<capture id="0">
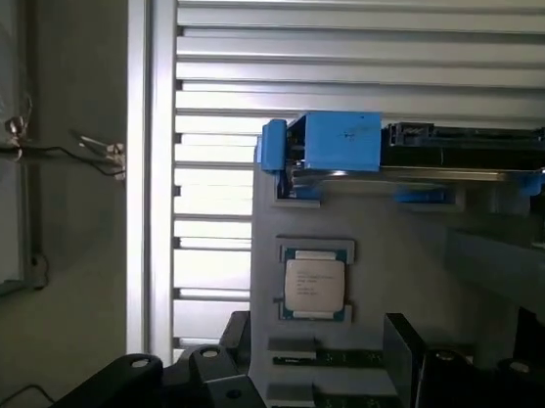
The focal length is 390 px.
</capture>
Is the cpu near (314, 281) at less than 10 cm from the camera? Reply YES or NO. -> NO.
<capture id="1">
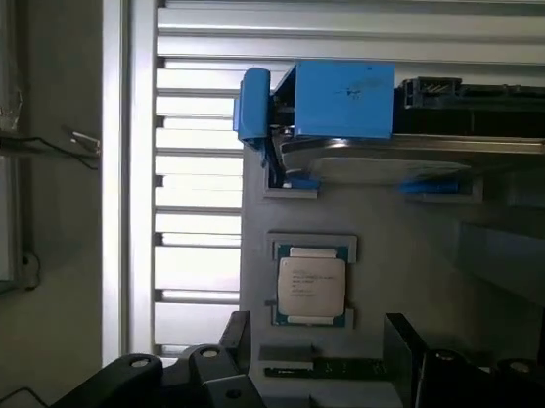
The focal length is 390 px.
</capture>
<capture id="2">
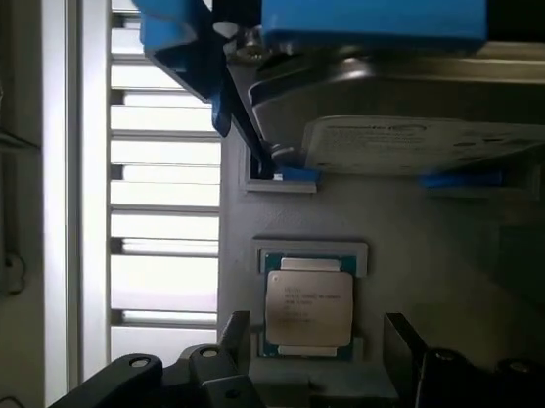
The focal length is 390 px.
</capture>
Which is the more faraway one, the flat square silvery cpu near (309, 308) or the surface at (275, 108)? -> The flat square silvery cpu near (309, 308).
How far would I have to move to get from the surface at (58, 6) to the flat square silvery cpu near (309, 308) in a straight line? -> 20.5 cm.
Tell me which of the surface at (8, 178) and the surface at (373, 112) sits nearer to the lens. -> The surface at (373, 112).
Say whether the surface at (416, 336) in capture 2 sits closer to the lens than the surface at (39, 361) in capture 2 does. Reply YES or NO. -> YES.
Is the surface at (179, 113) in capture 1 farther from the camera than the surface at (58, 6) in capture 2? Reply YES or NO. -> YES.
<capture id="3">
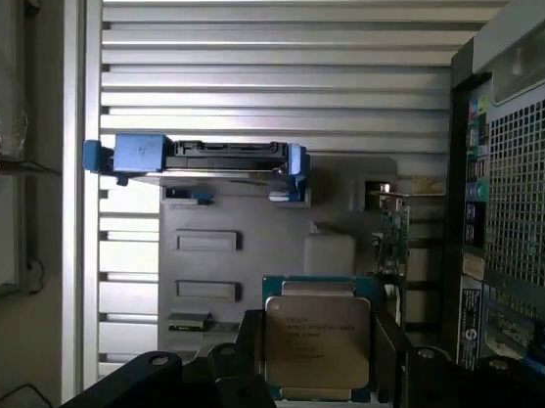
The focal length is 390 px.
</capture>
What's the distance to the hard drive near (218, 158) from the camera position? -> 20.7 cm.
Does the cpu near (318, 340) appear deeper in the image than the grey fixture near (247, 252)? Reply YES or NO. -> NO.
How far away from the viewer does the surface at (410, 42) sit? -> 35.1 cm.
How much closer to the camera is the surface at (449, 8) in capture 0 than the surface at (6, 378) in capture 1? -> 87.3 cm.
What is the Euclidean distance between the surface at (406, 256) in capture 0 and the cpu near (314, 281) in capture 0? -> 7.2 cm.
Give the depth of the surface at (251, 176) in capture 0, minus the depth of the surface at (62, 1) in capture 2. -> 8.6 cm.
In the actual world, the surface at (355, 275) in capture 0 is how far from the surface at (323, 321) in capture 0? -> 4.1 cm.
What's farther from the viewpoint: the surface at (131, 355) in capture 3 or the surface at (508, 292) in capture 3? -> The surface at (131, 355) in capture 3.
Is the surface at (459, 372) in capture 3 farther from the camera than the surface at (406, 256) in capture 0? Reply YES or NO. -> NO.
